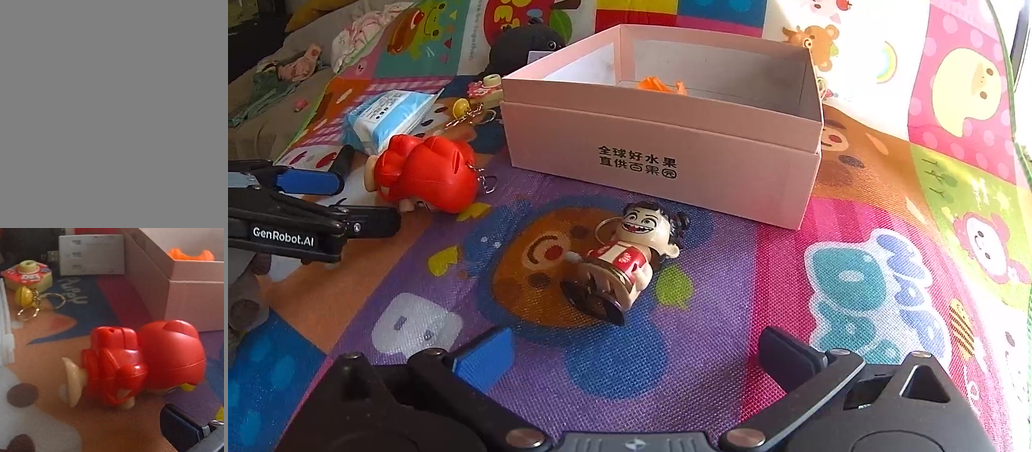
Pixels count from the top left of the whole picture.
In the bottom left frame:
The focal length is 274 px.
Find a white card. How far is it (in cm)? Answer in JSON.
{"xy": [91, 255], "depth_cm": 31.3}
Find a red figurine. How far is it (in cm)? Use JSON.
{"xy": [142, 365], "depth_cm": 15.4}
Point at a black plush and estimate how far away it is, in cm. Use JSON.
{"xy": [32, 236], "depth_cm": 31.2}
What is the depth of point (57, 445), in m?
0.155
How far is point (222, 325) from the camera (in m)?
0.227
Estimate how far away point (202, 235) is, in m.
0.363
